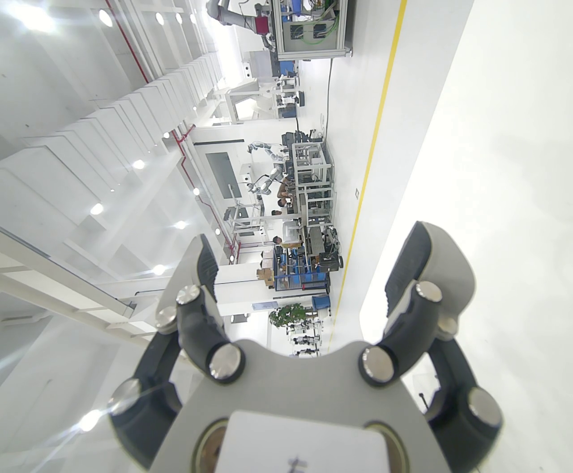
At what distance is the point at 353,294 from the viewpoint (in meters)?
3.392

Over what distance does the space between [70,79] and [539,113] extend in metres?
6.151

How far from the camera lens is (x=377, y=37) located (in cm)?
185.5

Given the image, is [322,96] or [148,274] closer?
[322,96]

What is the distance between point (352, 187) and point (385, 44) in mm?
1597

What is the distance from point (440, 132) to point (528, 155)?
0.415 ft

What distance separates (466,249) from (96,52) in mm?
6717

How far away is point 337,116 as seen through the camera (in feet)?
10.771

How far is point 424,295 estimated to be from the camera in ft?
0.229

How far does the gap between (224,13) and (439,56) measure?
2672 mm

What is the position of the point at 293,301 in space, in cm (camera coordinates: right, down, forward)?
(-31.4, 241.0, 600.4)

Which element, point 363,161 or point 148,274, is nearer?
point 363,161

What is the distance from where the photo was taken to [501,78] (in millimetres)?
204

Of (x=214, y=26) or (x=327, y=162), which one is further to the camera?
(x=214, y=26)

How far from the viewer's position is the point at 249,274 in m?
6.178

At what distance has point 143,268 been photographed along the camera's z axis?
5.317 m

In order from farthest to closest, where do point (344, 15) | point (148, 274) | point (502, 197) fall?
point (148, 274), point (344, 15), point (502, 197)

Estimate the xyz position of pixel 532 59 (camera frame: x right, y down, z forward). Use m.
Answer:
(0.204, -0.144, 0.175)

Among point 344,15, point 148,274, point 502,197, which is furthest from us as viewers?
point 148,274

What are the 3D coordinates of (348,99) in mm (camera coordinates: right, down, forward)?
(619, -1675, 2724)

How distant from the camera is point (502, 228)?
218 millimetres

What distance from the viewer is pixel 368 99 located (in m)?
2.158

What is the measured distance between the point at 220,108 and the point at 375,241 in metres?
7.009
